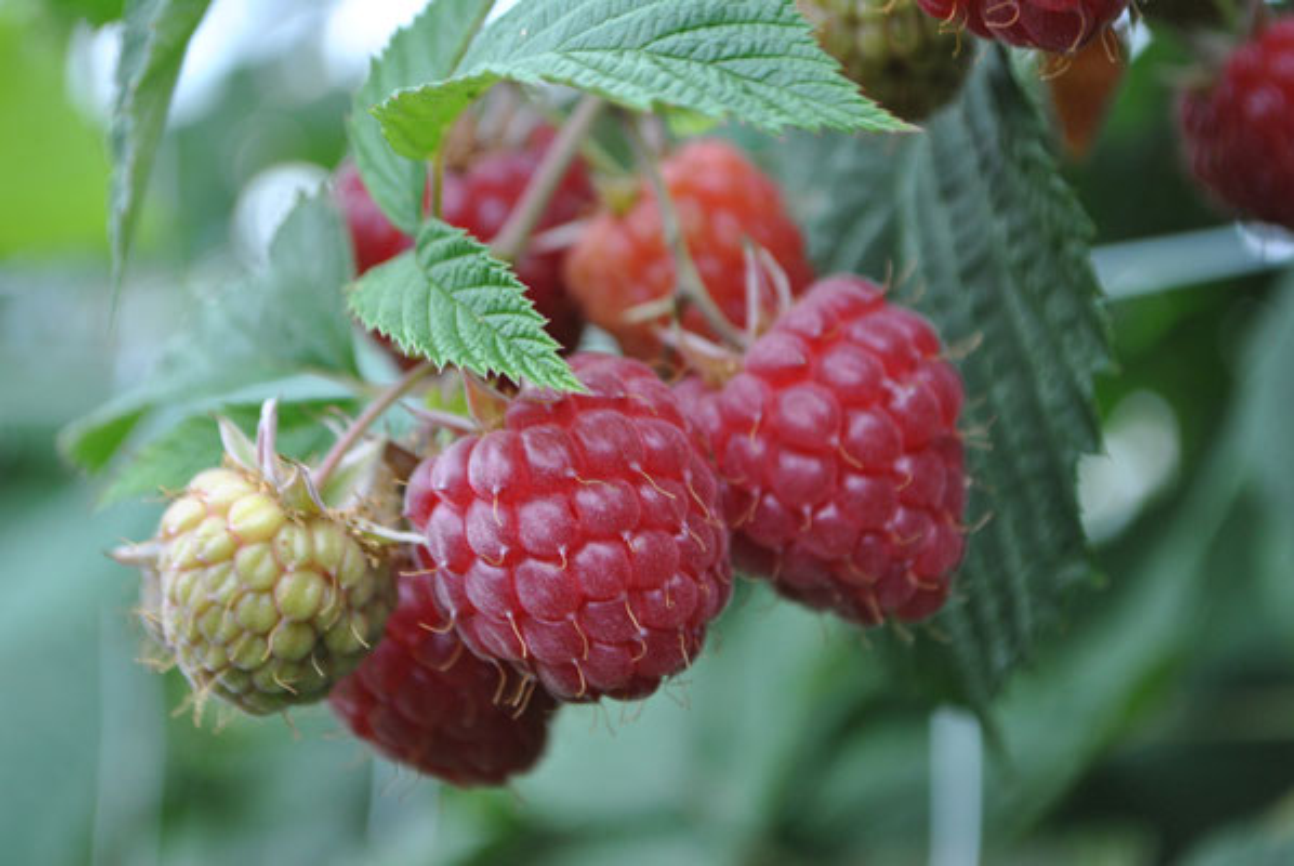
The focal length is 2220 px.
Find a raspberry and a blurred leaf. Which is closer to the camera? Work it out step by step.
Raspberry: at (578, 533), depth ≈ 14.3 cm
Blurred leaf: at (1013, 325), depth ≈ 17.5 cm
Comparison: 14.3 < 17.5
Answer: raspberry
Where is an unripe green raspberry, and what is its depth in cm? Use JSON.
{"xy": [262, 594], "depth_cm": 14.5}
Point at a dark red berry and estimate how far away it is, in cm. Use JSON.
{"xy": [844, 455], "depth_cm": 15.3}
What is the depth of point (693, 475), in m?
0.146
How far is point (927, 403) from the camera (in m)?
0.156
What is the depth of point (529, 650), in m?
0.143
